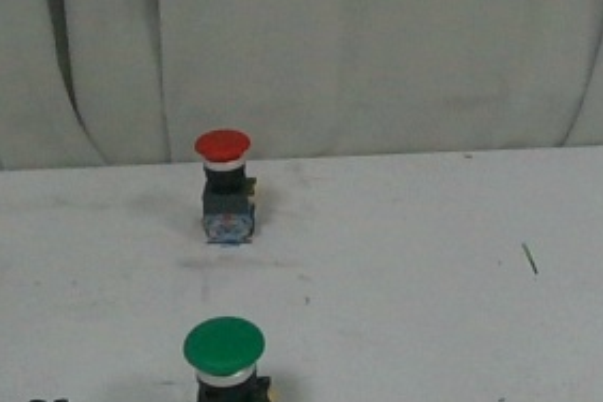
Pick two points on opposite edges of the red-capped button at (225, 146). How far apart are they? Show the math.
Physical span ≈ 3.7 cm
Endpoints: (195, 146), (249, 146)
Span in the image = 249 − 195 = 54 px
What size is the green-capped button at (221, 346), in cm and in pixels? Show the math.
Physical span ≈ 3.8 cm
Endpoints: (184, 346), (264, 346)
Span in the image = 264 − 184 = 80 px
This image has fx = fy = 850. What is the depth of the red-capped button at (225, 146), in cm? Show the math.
Depth = focal length × physical span / span in the image = 850 × 3.7 / 54 = 58.2 cm
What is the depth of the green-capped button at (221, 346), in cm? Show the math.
Depth = focal length × physical span / span in the image = 850 × 3.8 / 80 = 40.4 cm
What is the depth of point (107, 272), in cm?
59.0
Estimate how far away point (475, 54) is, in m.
0.66
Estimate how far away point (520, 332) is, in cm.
52.3
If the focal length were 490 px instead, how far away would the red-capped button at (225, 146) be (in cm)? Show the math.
Depth = focal length × physical span / span in the image = 490 × 3.7 / 54 = 33.6 cm
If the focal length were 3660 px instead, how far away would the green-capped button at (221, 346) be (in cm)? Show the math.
Depth = focal length × physical span / span in the image = 3660 × 3.8 / 80 = 173.8 cm
